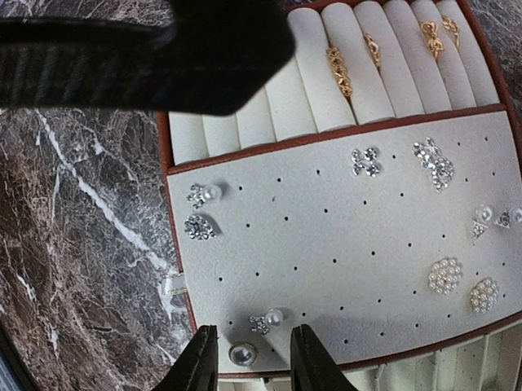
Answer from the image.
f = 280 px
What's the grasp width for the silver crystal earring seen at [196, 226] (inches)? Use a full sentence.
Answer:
The silver crystal earring seen at [196, 226] has a width of 0.4 inches.
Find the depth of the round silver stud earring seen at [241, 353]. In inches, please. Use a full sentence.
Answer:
In this image, the depth of the round silver stud earring seen at [241, 353] is roughly 3.9 inches.
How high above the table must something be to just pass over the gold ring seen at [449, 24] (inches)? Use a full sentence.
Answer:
Measured up from the table, the highest point of the gold ring seen at [449, 24] is at 1.0 inches.
